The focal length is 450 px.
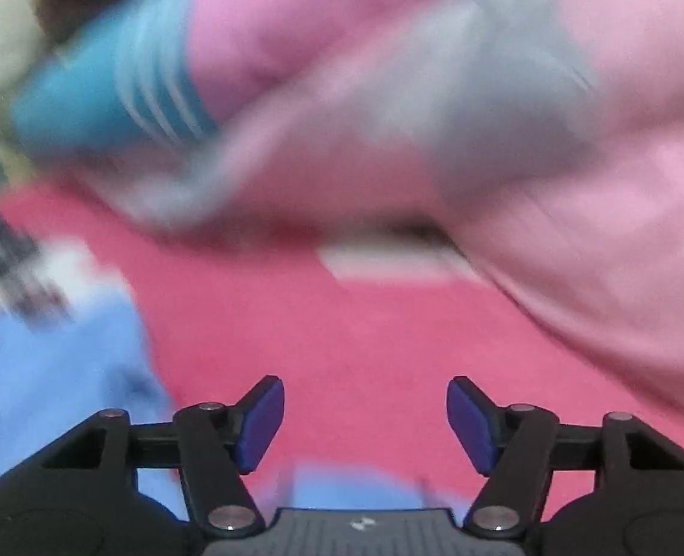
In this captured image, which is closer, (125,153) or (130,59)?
(130,59)

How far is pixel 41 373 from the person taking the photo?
29.5 cm

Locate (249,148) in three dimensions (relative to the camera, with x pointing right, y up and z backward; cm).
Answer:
(-7.0, 9.8, -32.5)

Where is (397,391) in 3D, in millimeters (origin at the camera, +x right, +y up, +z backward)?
(34, -71, -272)

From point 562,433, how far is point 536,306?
0.775ft

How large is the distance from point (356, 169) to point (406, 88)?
0.071 meters

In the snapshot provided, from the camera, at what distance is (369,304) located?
336 mm

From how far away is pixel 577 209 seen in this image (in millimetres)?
280

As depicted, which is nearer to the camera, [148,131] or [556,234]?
[556,234]

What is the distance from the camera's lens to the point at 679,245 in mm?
225

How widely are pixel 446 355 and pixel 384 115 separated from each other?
0.551 ft

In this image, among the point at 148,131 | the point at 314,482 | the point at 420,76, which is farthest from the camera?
the point at 148,131

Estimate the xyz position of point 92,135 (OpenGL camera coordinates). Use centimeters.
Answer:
(-27.1, 15.4, -41.5)

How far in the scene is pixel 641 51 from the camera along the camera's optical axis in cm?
23.3

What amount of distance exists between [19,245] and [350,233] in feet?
1.358

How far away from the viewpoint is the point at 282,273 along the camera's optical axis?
1.231 ft

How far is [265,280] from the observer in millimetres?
369

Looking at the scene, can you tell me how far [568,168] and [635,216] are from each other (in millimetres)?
63

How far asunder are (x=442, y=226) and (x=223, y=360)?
206 mm

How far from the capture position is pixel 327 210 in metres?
0.368

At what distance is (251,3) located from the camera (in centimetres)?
30.6

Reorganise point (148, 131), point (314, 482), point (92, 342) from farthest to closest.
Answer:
point (148, 131), point (92, 342), point (314, 482)

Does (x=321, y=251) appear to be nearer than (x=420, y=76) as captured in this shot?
No
